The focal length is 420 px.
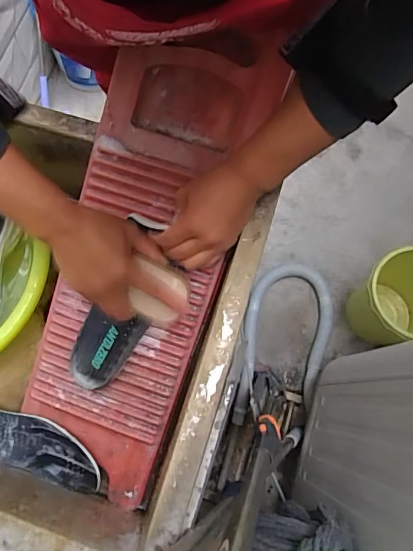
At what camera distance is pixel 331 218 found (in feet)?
4.471

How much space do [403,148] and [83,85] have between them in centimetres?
105.8

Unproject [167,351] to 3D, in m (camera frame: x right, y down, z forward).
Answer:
(-0.050, 0.093, 0.510)

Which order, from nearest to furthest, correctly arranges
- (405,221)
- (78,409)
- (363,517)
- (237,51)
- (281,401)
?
(237,51) < (78,409) < (363,517) < (281,401) < (405,221)

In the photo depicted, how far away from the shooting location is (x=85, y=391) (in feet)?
1.706

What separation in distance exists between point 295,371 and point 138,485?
77.9 centimetres

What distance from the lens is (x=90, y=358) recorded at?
50.8cm

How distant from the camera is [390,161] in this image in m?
1.402

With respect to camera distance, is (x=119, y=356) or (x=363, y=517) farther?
(x=363, y=517)

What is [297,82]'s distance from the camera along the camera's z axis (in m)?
0.390

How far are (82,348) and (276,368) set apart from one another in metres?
0.845

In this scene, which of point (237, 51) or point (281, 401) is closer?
point (237, 51)

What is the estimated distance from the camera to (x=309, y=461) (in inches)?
38.40

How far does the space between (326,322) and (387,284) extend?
221 mm

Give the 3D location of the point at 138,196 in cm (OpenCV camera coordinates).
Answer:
(-8.2, -9.1, 48.9)

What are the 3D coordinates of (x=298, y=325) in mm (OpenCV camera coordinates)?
(263, 150, 1287)

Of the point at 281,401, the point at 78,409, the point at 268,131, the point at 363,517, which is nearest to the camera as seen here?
the point at 268,131

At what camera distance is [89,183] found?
0.489 metres

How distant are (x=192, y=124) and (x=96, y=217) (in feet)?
0.540

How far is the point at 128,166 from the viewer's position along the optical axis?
48.7 cm

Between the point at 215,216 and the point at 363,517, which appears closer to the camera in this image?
the point at 215,216

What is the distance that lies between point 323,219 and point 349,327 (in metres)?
0.339

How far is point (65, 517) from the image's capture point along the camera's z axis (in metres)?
0.429
